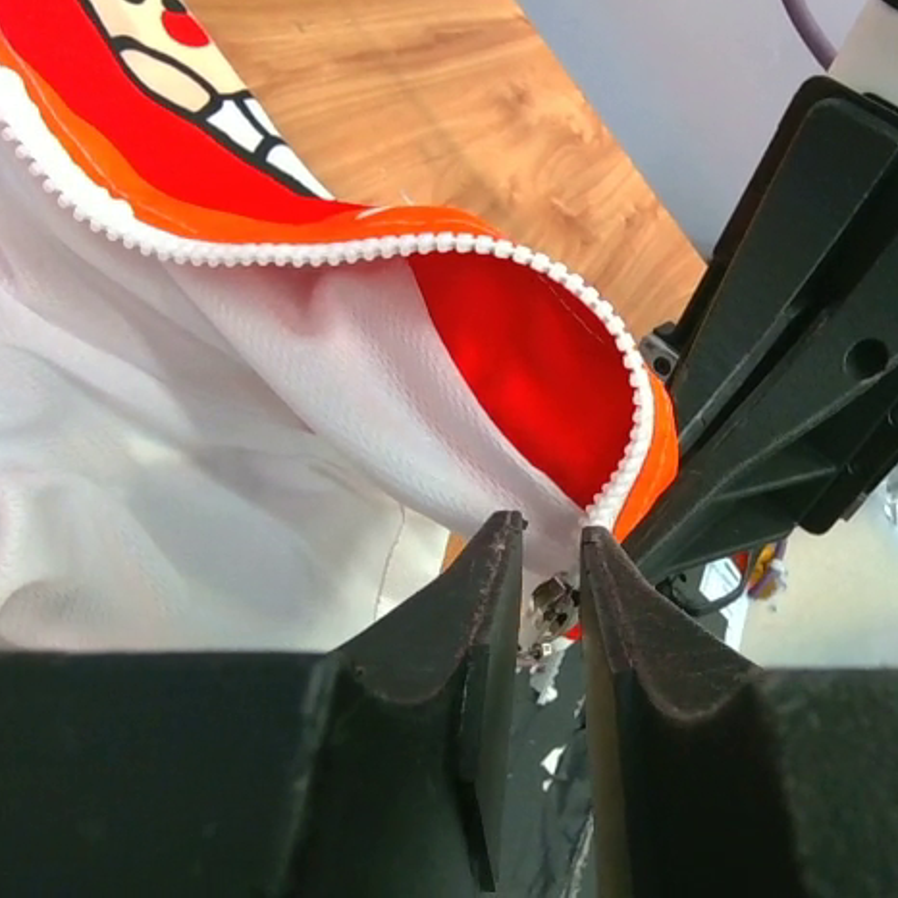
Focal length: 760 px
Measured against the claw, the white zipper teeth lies left.
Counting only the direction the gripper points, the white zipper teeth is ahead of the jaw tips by 37 mm.
